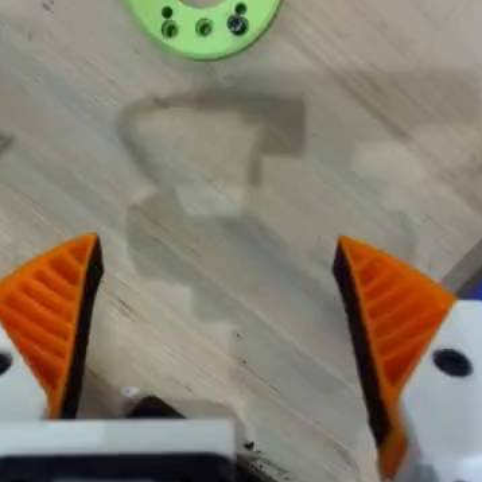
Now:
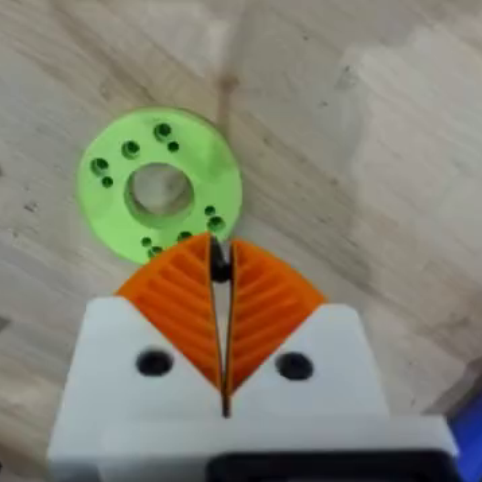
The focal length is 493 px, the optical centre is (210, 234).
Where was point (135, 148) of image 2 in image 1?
out of view
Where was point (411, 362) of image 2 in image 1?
[429, 215]
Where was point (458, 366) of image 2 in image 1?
[480, 223]
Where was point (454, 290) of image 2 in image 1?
[475, 125]
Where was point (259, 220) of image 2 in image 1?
[275, 30]
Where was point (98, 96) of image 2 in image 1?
out of view
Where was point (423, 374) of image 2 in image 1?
[442, 232]
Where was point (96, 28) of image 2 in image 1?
out of view
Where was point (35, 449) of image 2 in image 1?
hidden
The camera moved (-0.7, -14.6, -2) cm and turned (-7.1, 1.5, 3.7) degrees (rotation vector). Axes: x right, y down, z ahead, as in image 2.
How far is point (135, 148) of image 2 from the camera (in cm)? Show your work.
In image 1: out of view, so can't triangulate
Estimated depth ≈ 26.0 cm
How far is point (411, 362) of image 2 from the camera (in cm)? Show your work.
In image 1: (429, 215)
Lens distortion: small
Corrected for the turn = (429, 215) rotated by (7.1, -1.5, -3.7) degrees = (413, 140)
Shift in y = 140 - 362 = -222 px
Pixels from centre = 140 - 234 = -94 px
Depth = (focal length · move down - pixels from centre · move ahead) / shift = (493 · (-14.6) - (-94) · (-2)) / (-222) = (-7197.8 - 188) / (-222) = -7385.8 / (-222) = 33.3 cm
